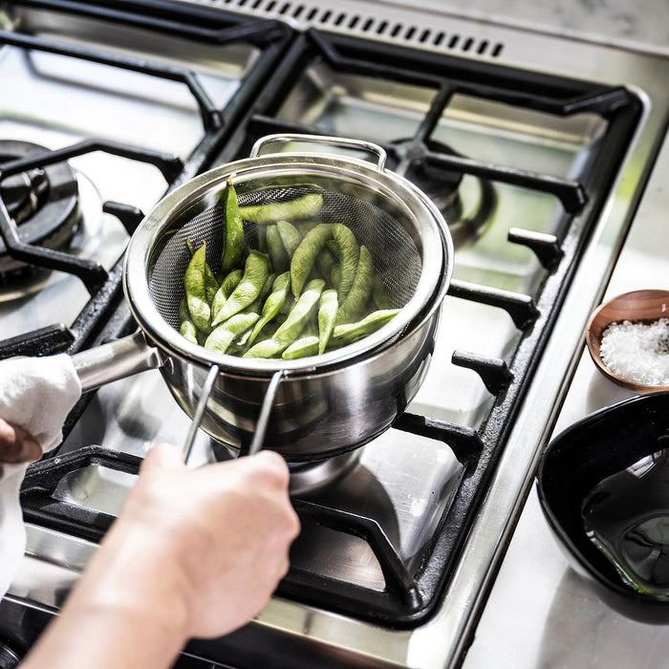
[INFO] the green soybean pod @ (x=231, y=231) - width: 11 millimetres
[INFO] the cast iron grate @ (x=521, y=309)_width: 299 millimetres
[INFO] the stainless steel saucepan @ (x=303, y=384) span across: 177 millimetres
